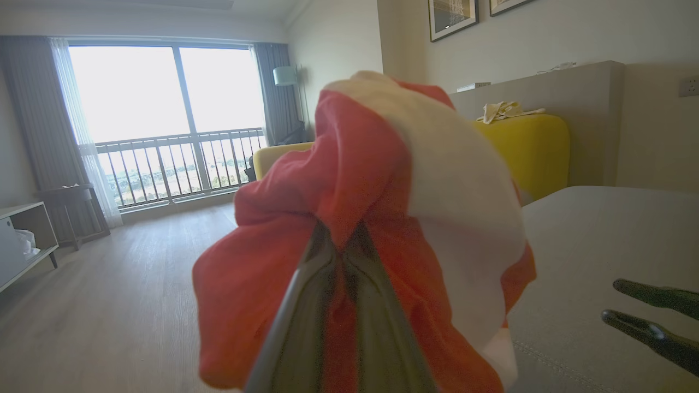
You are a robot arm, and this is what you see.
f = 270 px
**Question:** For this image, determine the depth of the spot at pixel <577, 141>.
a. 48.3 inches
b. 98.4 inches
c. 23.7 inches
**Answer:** a. 48.3 inches

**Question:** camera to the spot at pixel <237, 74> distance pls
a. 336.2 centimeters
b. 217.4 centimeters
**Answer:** a. 336.2 centimeters

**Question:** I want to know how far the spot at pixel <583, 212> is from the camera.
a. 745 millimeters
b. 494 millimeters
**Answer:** a. 745 millimeters

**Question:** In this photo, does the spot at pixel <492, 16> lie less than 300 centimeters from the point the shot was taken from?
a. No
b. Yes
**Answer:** b. Yes

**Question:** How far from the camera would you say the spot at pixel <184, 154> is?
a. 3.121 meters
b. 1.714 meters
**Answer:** a. 3.121 meters

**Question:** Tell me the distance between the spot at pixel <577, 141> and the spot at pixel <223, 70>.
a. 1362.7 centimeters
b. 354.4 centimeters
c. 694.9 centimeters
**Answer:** b. 354.4 centimeters

